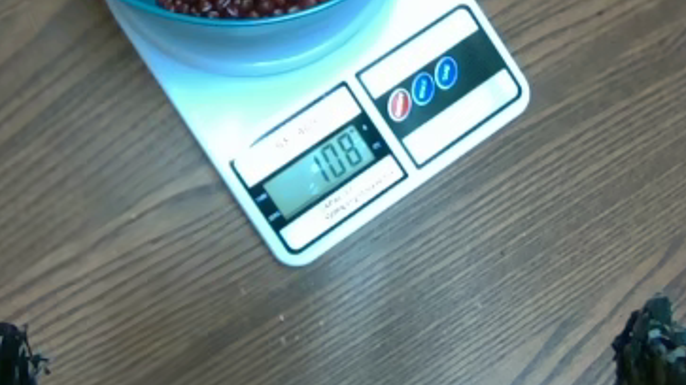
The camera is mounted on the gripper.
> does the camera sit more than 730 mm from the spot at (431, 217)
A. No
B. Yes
A
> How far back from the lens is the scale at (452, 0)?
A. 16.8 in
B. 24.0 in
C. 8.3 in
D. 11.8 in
D
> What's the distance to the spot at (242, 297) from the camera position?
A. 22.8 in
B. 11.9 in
B
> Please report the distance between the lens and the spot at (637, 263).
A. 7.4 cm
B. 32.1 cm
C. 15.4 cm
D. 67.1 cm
B
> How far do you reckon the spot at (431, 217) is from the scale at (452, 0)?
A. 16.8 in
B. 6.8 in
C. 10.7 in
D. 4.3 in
D
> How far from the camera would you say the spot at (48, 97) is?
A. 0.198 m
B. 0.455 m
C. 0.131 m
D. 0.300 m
D
